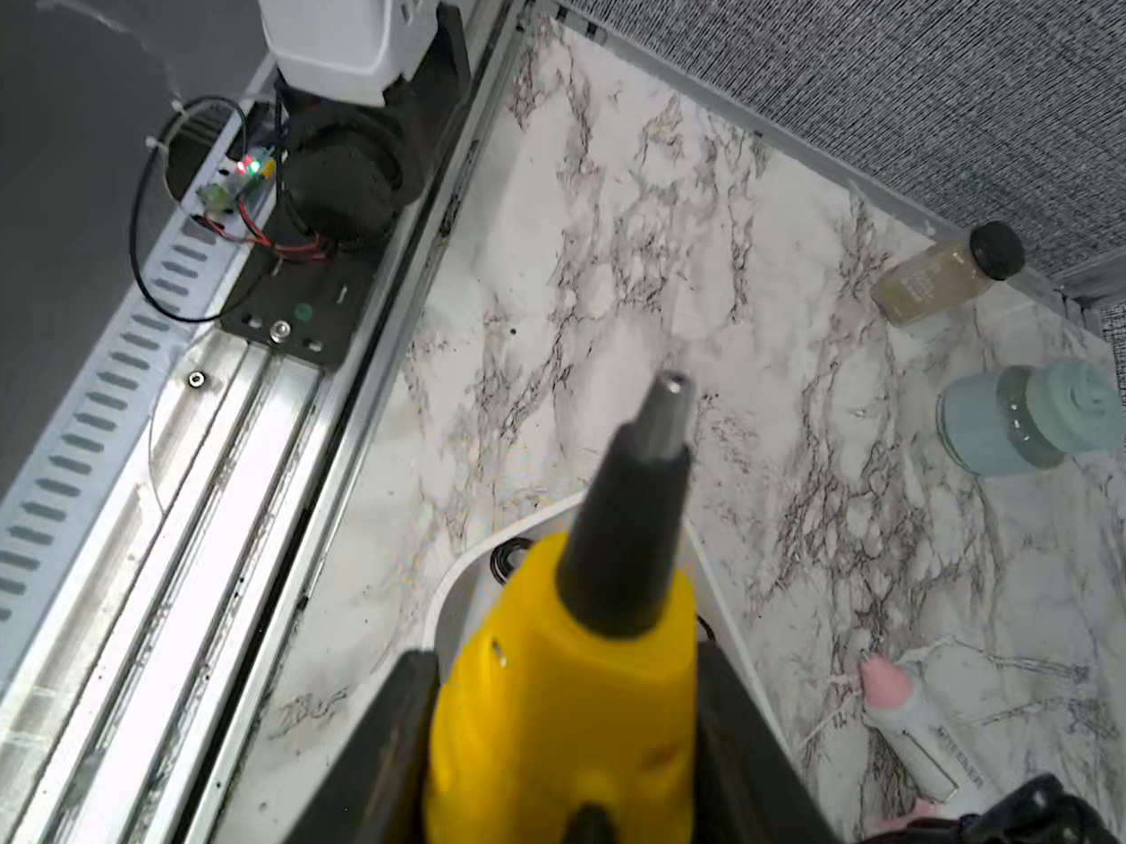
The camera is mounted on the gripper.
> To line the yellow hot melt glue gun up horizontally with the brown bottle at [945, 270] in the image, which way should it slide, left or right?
Right.
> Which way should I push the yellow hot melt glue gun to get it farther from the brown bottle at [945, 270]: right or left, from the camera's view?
Left.
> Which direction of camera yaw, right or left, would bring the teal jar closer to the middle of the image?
Right.
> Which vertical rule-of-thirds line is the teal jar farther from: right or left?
Left.
